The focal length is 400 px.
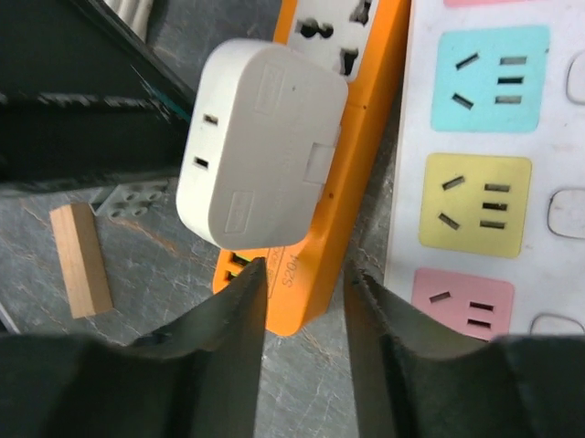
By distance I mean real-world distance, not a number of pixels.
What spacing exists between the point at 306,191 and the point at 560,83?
8.9cm

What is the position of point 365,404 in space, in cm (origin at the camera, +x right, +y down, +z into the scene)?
(1.8, 4.6, 9.7)

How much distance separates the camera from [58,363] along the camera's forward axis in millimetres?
33

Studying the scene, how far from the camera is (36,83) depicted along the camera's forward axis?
4.27 inches

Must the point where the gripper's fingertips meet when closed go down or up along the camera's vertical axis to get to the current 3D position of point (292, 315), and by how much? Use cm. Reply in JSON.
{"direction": "down", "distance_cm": 2.4}

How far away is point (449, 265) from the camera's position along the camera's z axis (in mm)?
140

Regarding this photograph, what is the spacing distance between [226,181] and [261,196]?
16mm

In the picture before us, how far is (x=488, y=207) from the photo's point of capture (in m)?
0.132

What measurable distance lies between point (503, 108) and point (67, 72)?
0.134 meters

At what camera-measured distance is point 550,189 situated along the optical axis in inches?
4.83

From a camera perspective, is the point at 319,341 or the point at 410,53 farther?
the point at 319,341

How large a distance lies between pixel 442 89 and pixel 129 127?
0.347 ft

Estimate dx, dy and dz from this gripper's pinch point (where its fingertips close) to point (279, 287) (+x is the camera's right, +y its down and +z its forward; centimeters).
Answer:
(-1.1, 1.3, 2.2)

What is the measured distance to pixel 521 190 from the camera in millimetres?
127

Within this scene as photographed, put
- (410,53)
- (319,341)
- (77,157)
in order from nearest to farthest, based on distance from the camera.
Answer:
(77,157)
(410,53)
(319,341)

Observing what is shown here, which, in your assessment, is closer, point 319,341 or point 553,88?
point 553,88

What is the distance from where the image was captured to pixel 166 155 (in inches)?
5.29

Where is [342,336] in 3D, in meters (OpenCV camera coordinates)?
(0.025, 0.058, 0.194)

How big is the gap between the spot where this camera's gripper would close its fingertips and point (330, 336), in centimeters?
6.5

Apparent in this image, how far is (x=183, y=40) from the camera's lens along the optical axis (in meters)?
0.227

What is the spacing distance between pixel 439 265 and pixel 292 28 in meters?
0.110

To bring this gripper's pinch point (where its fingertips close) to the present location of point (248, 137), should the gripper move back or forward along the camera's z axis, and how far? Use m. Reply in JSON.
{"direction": "back", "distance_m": 0.034}

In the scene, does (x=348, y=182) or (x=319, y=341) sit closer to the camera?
(x=348, y=182)

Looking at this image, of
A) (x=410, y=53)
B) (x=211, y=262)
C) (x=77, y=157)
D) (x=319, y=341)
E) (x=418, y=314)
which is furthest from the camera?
(x=211, y=262)

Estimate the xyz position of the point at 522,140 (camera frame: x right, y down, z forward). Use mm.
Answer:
(75, -26, 126)

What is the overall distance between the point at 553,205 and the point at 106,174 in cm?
14.0

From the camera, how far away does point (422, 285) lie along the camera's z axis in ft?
0.474
